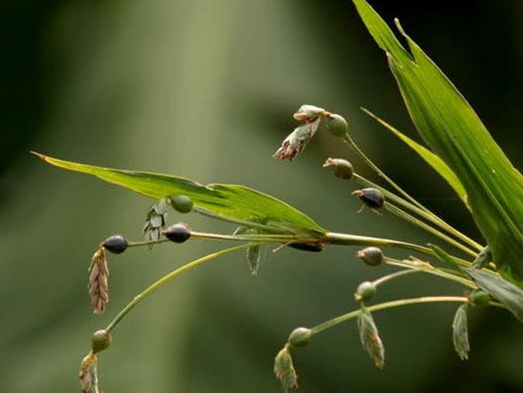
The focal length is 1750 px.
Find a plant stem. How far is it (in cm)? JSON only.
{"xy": [390, 305], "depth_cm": 63.4}
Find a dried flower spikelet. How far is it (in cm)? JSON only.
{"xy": [99, 281], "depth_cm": 62.7}
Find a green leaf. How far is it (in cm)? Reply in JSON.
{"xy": [204, 196], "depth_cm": 68.3}
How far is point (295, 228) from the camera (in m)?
0.657
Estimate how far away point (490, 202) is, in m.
0.686
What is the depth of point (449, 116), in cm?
69.0
